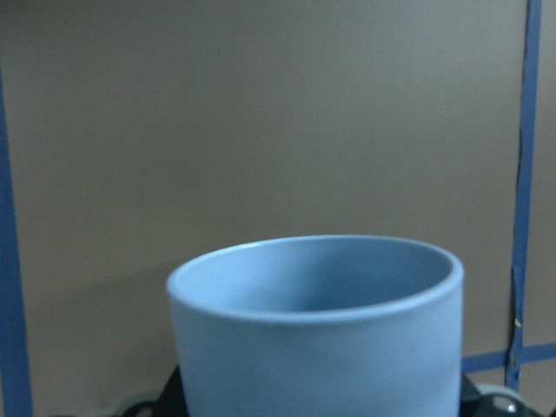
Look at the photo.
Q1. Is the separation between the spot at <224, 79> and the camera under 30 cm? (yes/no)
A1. Yes

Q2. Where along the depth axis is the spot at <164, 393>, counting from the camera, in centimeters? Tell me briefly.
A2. Depth: 11.0 cm.

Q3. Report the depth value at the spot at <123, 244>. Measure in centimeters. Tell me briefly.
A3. The camera is 16.1 cm from the spot at <123, 244>.

